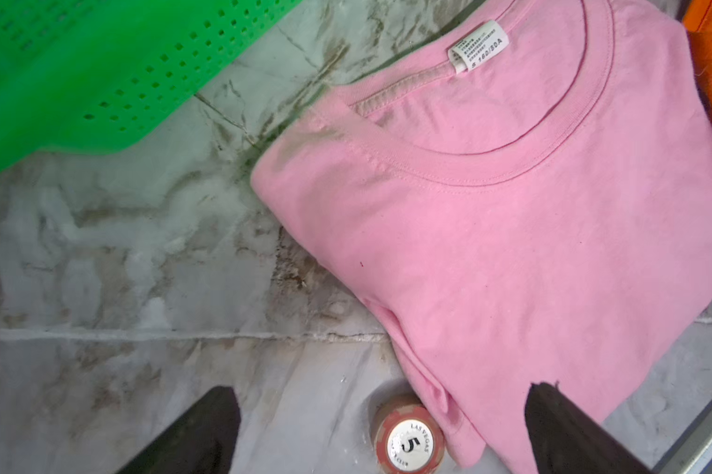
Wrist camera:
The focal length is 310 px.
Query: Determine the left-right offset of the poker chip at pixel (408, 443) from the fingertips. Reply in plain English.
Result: The horizontal offset in the image from the tool tip to the poker chip at pixel (408, 443) is 1.3 cm to the right.
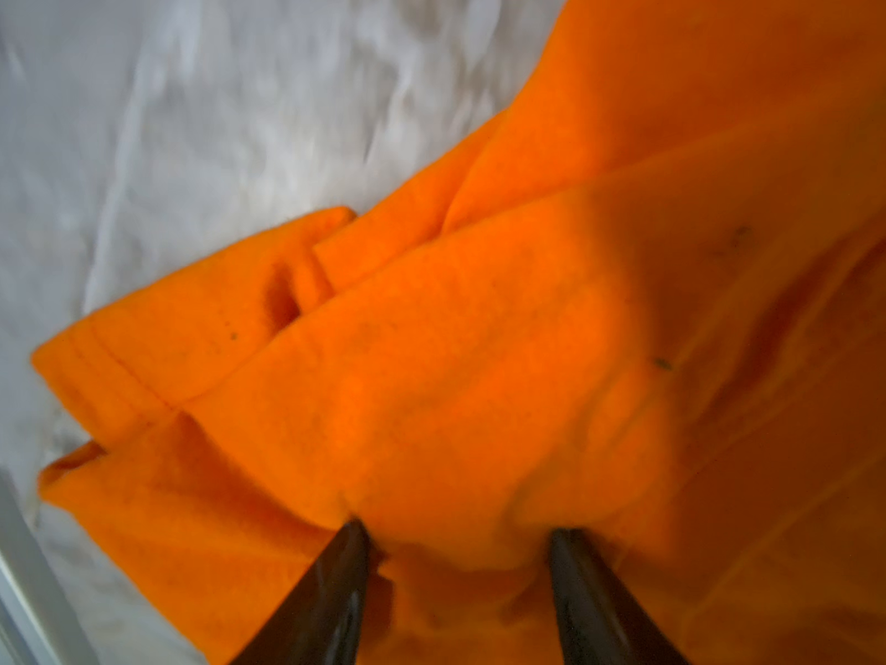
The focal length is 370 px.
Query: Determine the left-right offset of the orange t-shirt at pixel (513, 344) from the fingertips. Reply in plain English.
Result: The horizontal offset in the image from the tool tip to the orange t-shirt at pixel (513, 344) is 1.0 cm to the right.
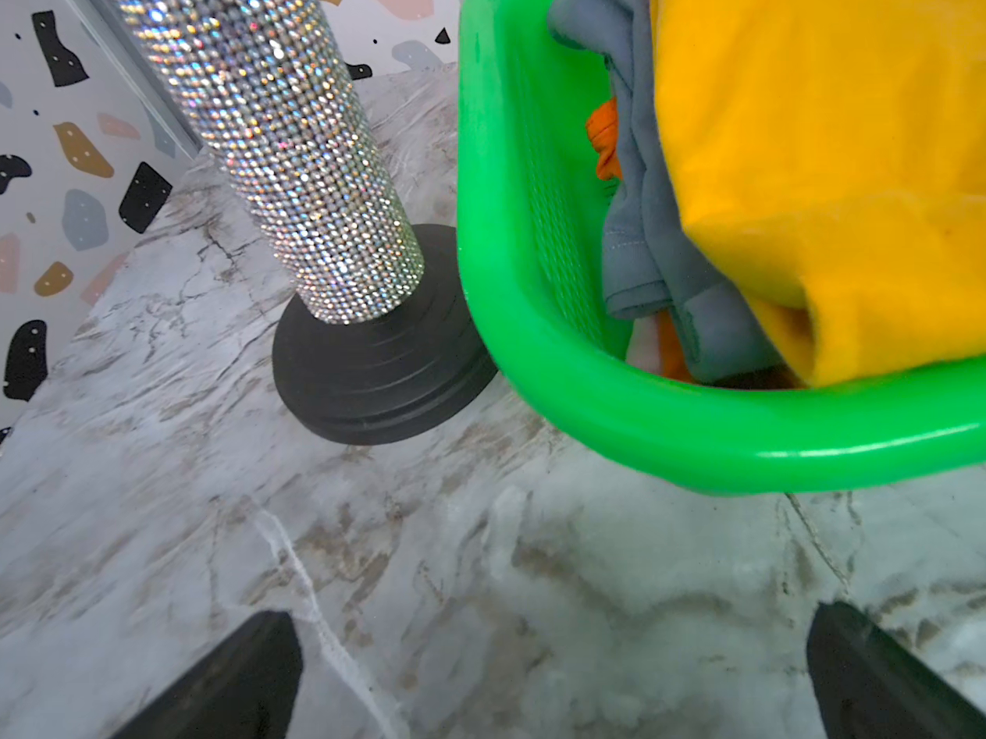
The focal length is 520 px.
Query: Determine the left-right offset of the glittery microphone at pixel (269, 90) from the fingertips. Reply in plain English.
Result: The horizontal offset in the image from the tool tip to the glittery microphone at pixel (269, 90) is 6.1 cm to the left.
